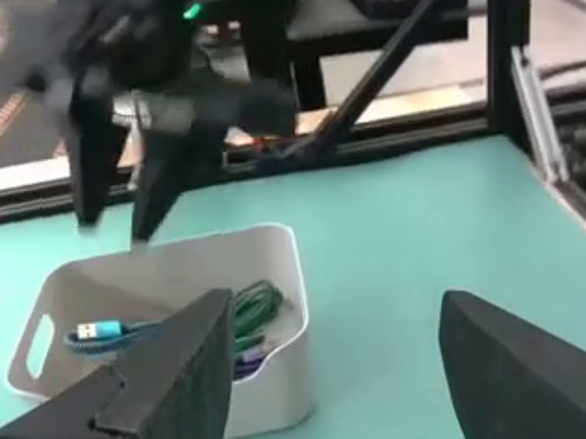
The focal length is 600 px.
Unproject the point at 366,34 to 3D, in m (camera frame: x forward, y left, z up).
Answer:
(0.961, -0.117, 0.298)

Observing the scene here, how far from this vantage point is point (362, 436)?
1.390 ft

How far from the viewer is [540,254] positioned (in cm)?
56.1

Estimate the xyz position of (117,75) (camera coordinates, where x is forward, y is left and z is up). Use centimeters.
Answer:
(31.9, 9.4, 7.7)

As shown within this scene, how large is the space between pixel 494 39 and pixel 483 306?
627mm

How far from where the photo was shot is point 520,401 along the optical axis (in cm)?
7.8

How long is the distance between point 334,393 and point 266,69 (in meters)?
0.751

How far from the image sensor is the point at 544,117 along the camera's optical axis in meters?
0.637

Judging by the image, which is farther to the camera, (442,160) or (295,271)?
(442,160)

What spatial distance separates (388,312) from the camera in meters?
0.527

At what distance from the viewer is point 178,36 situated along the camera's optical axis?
1.074 ft

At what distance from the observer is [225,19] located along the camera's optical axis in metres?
1.040

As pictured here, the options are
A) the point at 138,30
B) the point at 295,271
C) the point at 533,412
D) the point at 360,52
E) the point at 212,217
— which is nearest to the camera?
the point at 533,412

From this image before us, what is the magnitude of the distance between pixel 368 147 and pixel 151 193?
17.01 inches

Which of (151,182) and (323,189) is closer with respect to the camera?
(151,182)

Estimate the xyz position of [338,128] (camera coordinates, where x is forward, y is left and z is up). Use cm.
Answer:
(74.0, -5.6, 11.2)

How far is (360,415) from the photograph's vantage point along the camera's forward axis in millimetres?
439

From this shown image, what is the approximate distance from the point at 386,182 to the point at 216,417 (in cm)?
64.2

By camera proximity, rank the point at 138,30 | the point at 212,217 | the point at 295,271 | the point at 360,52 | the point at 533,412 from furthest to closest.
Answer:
the point at 360,52, the point at 212,217, the point at 295,271, the point at 138,30, the point at 533,412

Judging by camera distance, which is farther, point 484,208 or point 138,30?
point 484,208

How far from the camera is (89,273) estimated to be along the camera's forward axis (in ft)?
1.657

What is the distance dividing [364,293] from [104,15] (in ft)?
1.105

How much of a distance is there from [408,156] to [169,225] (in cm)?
31.0
